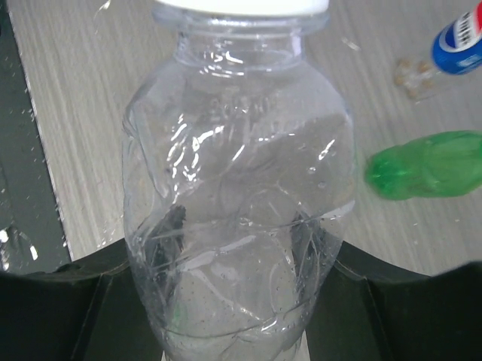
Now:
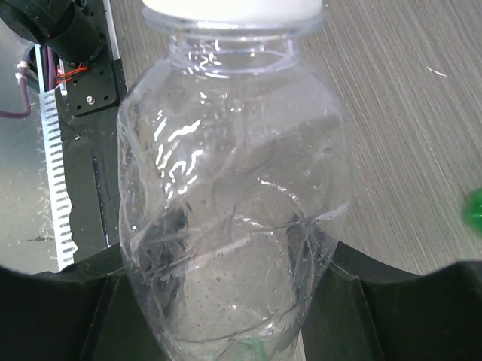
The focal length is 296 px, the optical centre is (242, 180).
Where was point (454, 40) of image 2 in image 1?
[365, 16]
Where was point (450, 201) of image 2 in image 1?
[356, 163]
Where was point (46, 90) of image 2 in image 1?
out of view
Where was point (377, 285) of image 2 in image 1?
on the gripper
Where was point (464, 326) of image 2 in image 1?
on the gripper
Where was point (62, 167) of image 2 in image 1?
out of view
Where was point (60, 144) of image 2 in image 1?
out of view
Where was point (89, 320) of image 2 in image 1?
on the gripper
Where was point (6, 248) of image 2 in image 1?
out of view
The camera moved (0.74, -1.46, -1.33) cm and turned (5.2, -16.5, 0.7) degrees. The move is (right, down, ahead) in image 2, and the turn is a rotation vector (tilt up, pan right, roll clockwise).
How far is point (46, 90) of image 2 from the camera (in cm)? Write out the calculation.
Match in image 1: out of view, so can't triangulate
Depth ≈ 41.7 cm
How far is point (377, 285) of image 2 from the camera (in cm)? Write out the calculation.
Match in image 1: it moves with the camera, so can't triangulate
Depth ≈ 4.9 cm
